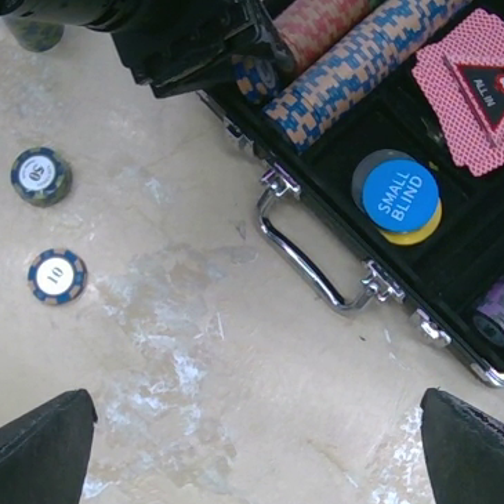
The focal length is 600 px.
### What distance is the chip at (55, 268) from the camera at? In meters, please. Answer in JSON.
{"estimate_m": 0.423}

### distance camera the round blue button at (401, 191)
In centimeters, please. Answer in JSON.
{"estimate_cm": 39.7}

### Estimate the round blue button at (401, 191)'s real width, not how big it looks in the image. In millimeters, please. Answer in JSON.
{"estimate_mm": 50}

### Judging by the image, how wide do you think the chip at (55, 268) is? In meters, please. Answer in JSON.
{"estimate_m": 0.042}

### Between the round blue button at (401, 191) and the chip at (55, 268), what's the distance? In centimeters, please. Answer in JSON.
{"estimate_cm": 24.4}

